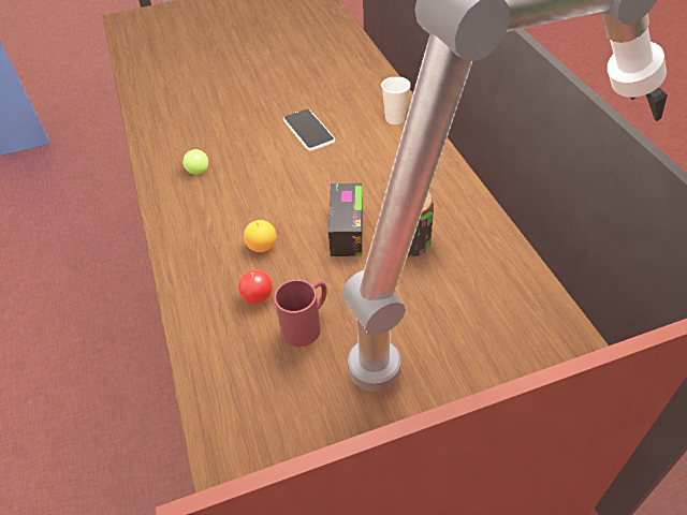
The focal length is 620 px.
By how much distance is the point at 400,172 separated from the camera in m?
0.756

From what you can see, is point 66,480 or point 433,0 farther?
point 66,480

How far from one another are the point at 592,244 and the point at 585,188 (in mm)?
124

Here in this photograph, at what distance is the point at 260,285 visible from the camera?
1141mm

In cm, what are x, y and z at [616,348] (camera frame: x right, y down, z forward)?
(35.2, 11.7, 80.0)

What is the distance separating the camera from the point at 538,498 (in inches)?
44.35

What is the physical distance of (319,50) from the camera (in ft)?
5.851

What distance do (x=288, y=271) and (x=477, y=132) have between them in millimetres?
763

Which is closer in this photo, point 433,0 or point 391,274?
point 433,0

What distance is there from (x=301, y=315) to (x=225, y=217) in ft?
1.300

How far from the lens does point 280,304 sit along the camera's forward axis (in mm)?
1097

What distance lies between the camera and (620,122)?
3.751 ft

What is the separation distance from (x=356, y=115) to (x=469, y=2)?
974mm

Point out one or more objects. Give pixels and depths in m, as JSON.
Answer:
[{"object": "cup", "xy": [395, 99], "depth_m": 1.470}, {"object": "ball", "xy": [195, 162], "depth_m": 1.400}, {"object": "phone", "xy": [308, 130], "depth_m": 1.521}, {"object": "mug", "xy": [304, 321], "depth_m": 1.057}]

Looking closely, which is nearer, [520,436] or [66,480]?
[520,436]

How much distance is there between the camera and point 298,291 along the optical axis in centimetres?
110.2

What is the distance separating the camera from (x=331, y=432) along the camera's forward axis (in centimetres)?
99.7

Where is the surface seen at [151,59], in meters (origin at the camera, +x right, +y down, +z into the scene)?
(-0.555, -0.573, 1.795)
